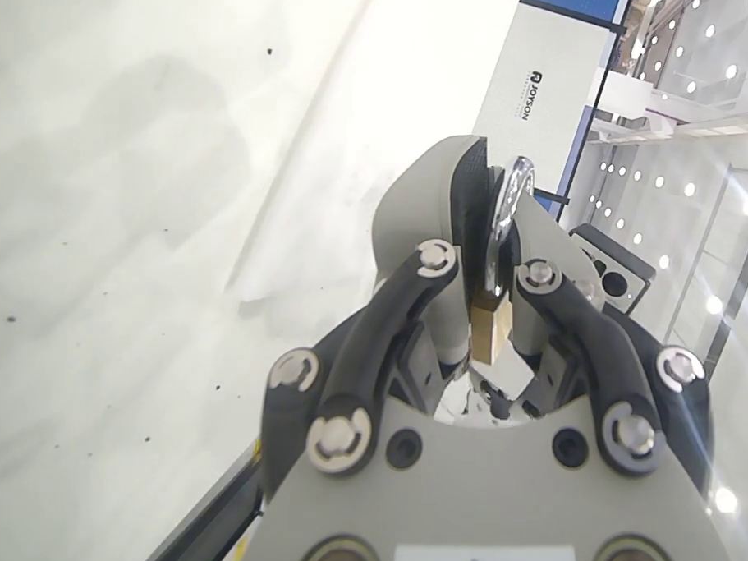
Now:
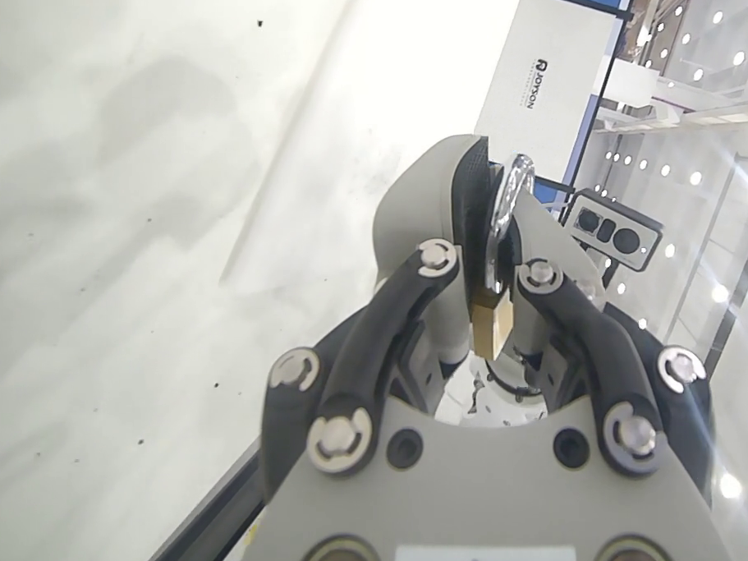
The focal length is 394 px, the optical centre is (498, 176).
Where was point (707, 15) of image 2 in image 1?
[700, 29]
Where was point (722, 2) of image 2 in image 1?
[715, 16]
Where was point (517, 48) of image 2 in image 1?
[512, 60]
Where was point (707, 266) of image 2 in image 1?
[701, 277]
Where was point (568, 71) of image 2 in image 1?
[562, 82]
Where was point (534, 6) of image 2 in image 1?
[529, 20]
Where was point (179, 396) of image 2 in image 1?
[182, 397]
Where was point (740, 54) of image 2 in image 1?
[732, 67]
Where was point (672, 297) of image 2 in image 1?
[667, 309]
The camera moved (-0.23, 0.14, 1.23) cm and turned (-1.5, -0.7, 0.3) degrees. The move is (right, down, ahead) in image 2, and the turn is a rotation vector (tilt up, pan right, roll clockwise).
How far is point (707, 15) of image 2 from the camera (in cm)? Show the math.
Match in image 1: (700, 29)
Lens distortion: small
With the camera's turn undone = (700, 29) rotated by (1.5, 0.7, -0.3) degrees = (707, 15)
Disparity in x = 707 − 707 = 0 px, too small to triangulate
Depth by eye ≈ 723.9 cm
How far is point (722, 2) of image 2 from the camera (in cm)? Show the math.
Match in image 1: (715, 16)
Lens distortion: small
With the camera's turn undone = (715, 16) rotated by (1.5, 0.7, -0.3) degrees = (723, 2)
Disparity in x = 723 − 722 = 1 px, too small to triangulate
Depth by eye ≈ 692.4 cm
